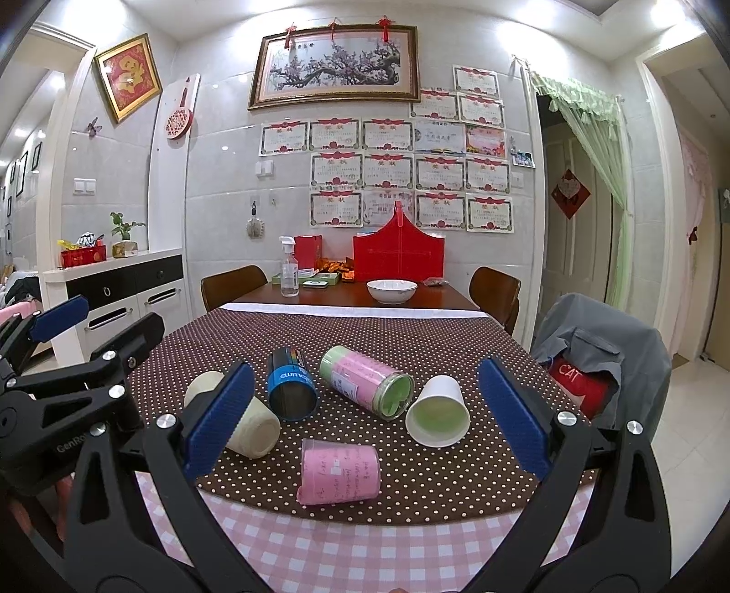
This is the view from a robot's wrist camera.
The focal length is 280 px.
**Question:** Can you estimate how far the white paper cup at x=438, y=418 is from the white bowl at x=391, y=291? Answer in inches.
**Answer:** 22.7 inches

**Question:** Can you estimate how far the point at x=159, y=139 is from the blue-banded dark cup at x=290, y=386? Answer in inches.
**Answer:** 76.5 inches

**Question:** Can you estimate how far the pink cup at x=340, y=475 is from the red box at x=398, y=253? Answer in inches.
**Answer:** 42.8 inches

